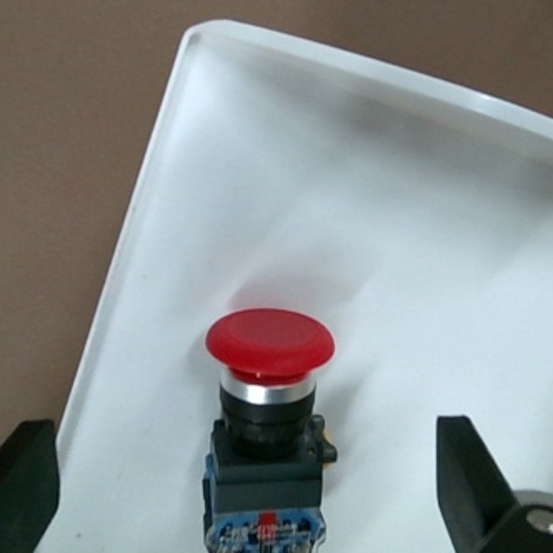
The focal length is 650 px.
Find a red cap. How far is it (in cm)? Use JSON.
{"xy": [272, 345], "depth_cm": 18.7}
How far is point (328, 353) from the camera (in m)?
0.191
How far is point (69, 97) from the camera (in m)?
0.333
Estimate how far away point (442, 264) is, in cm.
21.9
